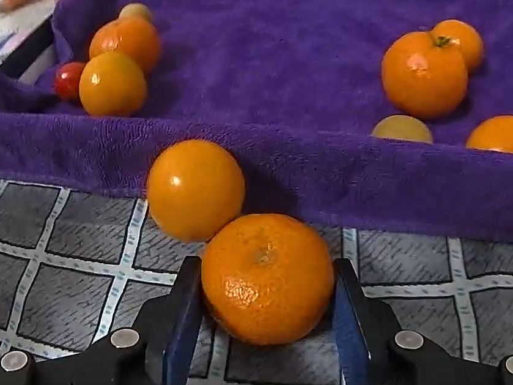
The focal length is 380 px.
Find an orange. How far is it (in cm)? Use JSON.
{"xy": [268, 275], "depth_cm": 9.9}
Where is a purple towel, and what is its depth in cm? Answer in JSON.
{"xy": [275, 41], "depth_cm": 22.0}
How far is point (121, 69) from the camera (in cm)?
16.4
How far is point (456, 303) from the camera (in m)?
0.12
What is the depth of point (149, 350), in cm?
7.3
